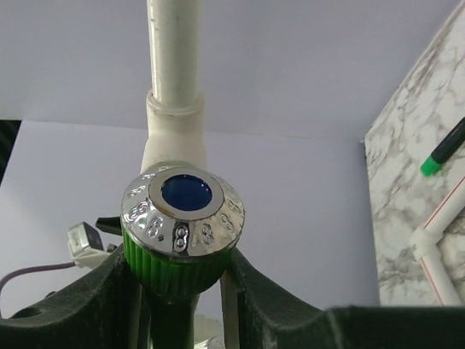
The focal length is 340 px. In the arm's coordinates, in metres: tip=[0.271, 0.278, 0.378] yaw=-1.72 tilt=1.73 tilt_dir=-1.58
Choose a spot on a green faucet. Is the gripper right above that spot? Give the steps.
Green faucet: at (175, 264)
Going straight down, the gripper lands: right of the image
Error right in the image ≈ -0.028 m
Error up in the image ≈ -0.051 m
Image right, in the arm's axes = (cos(yaw), sin(yaw)) = (cos(-1.72), sin(-1.72)) = (-0.149, -0.989)
Image up, in the arm's axes = (-sin(yaw), cos(yaw)) = (0.989, -0.149)
Move = error right × image right + error up × image up = -0.028 × (-0.149, -0.989) + (-0.051) × (0.989, -0.149) = (-0.046, 0.035) m
Target = tip + move = (0.271, 0.278) + (-0.046, 0.035) = (0.225, 0.313) m
Length of the move = √((-0.046)² + 0.035²) = 0.058 m
Lined up (within 0.02 m)? 0.058 ≥ 0.02, so no
